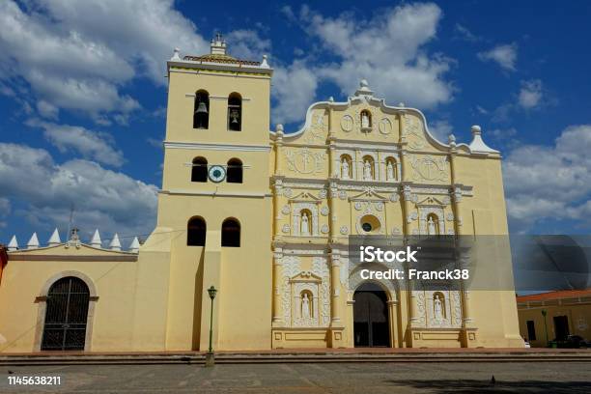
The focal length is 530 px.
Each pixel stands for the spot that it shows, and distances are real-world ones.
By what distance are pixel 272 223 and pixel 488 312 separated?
33.4 ft

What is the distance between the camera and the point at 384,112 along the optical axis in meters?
25.2

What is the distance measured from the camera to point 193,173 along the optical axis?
2219cm

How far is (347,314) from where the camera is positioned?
22.4m

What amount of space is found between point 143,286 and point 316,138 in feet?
32.9

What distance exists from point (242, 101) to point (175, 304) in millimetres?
9002

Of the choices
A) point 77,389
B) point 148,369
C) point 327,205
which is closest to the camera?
point 77,389

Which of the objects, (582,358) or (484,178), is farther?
(484,178)

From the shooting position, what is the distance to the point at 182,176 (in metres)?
21.8

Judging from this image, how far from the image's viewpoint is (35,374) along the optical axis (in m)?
13.5

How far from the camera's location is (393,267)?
914 inches

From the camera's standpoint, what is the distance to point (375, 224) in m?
24.0

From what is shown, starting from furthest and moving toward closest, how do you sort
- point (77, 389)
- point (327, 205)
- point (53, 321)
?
1. point (327, 205)
2. point (53, 321)
3. point (77, 389)

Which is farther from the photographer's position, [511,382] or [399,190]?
[399,190]

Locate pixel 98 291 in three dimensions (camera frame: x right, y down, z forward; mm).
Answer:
(-7142, 3422, 19438)

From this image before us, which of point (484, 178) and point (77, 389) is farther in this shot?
point (484, 178)

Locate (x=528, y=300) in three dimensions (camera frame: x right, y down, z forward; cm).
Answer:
(1559, 694, 3575)

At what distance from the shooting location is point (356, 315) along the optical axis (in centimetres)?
2280

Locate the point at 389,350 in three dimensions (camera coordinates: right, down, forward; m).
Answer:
(3.61, 5.88, 20.53)

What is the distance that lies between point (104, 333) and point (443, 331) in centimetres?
1364

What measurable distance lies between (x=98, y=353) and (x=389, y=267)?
12116 mm

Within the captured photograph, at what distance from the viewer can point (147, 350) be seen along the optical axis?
62.8 feet

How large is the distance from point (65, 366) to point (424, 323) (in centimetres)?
1414
